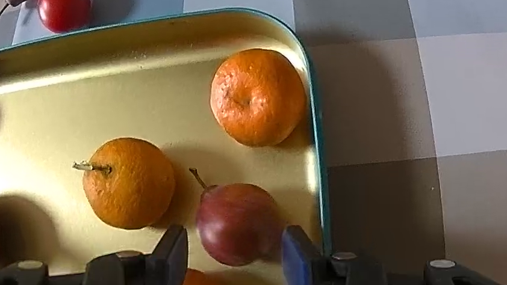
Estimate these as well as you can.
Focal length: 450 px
Operator: Does the small orange near (128,178) measure over 0.03 m across?
Robot: Yes.
Operator: In this wrist photo, which way must the small orange near (128,178) be shifted sideways to sit at the horizontal centre?
Robot: right
